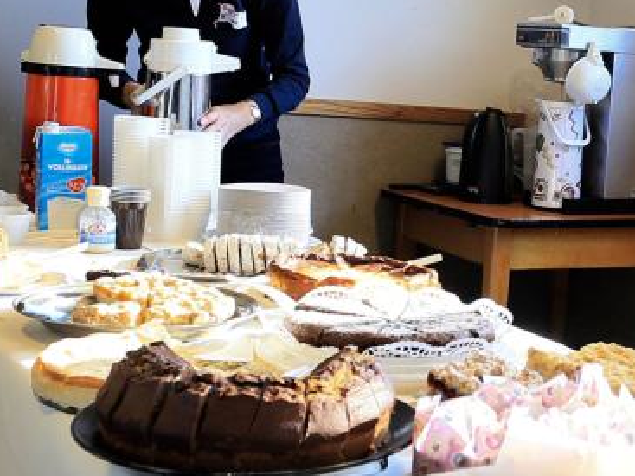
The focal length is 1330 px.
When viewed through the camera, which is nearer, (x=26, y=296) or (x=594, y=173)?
(x=26, y=296)

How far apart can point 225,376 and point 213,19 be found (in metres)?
2.10

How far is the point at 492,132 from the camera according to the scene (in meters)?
3.71

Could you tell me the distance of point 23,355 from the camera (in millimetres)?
1678

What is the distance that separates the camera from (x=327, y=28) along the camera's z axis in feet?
12.7

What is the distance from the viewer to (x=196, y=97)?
2.56m

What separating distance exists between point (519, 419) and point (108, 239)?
1420 mm

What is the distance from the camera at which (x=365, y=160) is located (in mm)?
3992

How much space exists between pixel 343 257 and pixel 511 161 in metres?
1.77

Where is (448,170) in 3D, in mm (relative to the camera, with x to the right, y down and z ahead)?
(395, -202, 3996)

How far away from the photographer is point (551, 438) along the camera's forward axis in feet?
3.39

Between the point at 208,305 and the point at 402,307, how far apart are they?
0.84ft

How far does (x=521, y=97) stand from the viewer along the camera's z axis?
4.09 m

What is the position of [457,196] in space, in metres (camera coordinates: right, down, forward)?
(0.40, -0.12, 3.84)

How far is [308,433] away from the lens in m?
1.10

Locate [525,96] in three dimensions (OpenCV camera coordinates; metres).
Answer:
(0.64, -0.44, 4.07)

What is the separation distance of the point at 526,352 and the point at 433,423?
1.68 ft

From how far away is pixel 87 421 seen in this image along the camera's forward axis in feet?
4.02

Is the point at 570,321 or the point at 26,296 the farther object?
the point at 570,321

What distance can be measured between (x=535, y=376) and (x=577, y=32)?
7.34ft
